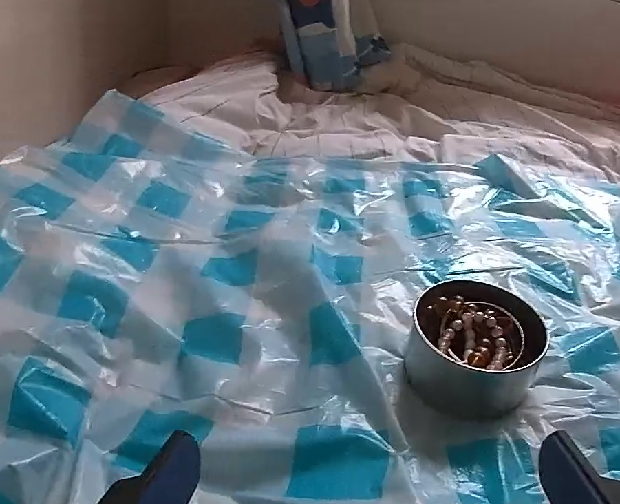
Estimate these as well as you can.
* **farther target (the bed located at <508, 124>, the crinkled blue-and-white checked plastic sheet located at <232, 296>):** the bed
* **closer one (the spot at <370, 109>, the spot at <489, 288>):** the spot at <489, 288>
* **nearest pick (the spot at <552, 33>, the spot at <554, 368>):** the spot at <554, 368>
